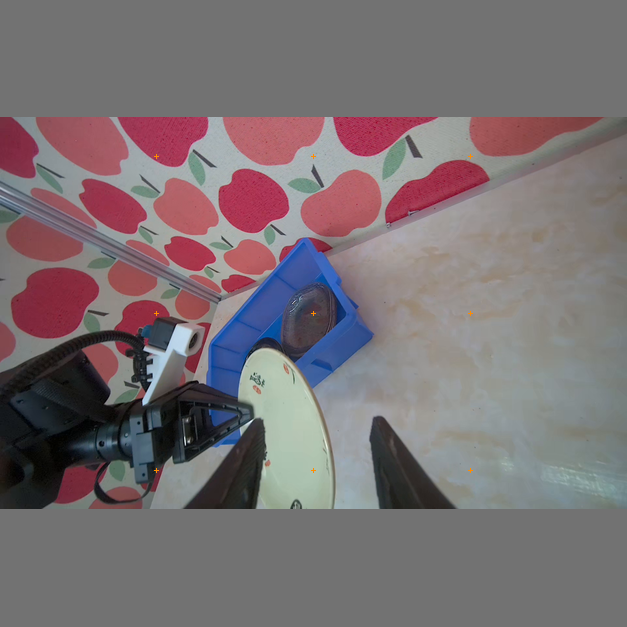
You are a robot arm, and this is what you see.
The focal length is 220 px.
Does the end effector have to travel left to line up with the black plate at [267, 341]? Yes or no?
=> yes
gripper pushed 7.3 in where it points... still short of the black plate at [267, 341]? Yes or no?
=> yes
